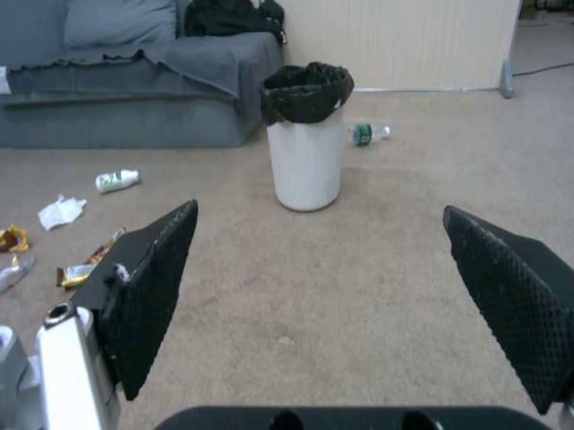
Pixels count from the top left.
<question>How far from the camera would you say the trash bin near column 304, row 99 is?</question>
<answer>69.0cm</answer>
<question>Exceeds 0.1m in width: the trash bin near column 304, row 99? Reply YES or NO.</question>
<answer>YES</answer>
